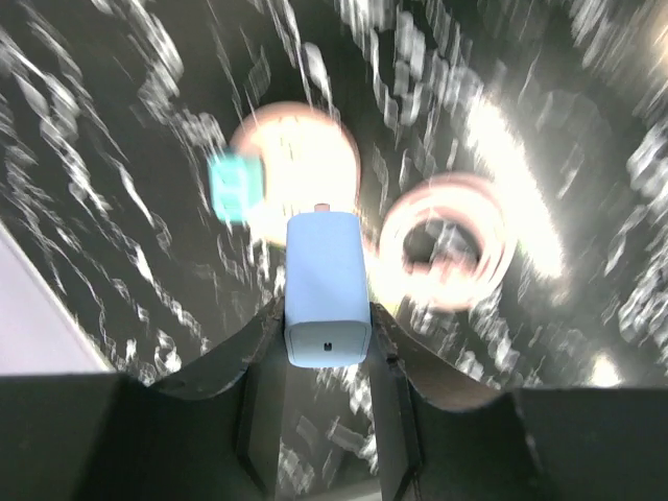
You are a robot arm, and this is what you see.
**Question:** What is the position of the round pink socket hub expressed in the camera frame? Axes: x right, y down, z forward. Answer in cm.
**Answer:** (-2.8, -6.6, 30.6)

